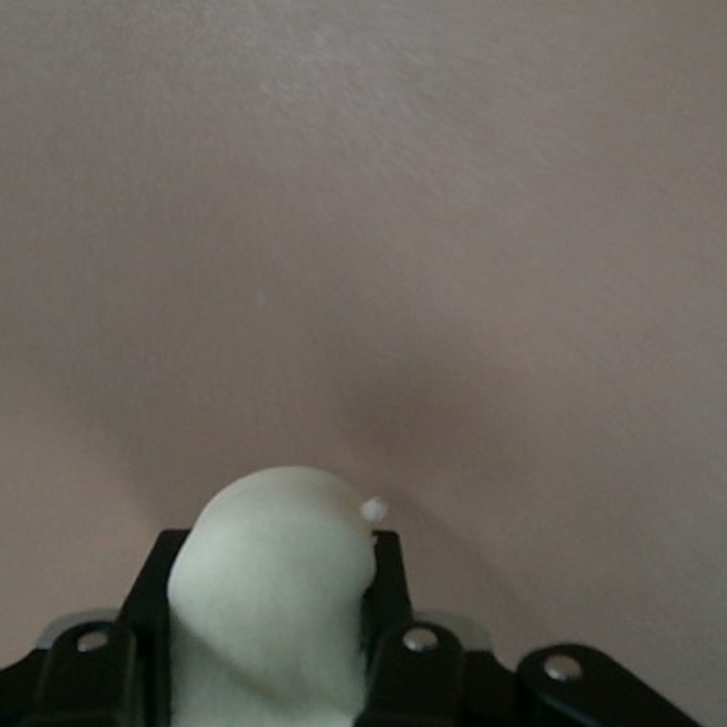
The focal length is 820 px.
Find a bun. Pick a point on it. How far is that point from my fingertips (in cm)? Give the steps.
Where the fingertips would meet: at (276, 609), depth ~ 16.4 cm
Bun: at (269, 596), depth ~ 12.6 cm
Ahead = object depth - fingertip depth = 12.6 - 16.4 = -3.8 cm
Right of the fingertips ~ 0.1 cm
Down from the fingertips ~ -1.7 cm
Straight-line distance = sqrt(ahead**2 + right**2 + down**2) = sqrt((-3.8)**2 + 0.1**2 + (-1.7)**2) = 4.2 cm
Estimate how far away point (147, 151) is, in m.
0.188
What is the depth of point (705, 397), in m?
0.162
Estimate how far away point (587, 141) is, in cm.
16.5
